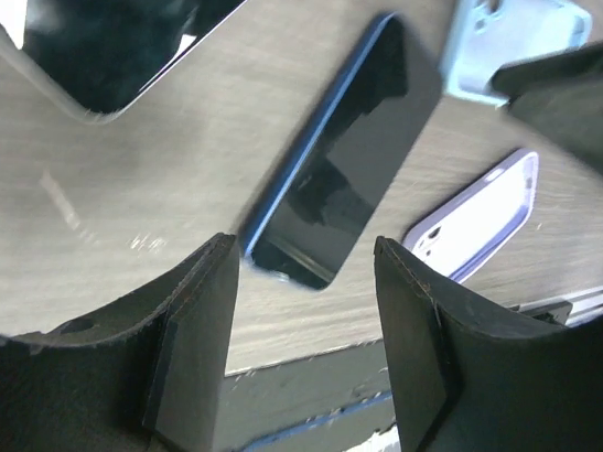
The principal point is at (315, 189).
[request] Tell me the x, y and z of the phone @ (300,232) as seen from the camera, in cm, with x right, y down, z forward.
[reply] (-0.8, 2.2, 22.8)
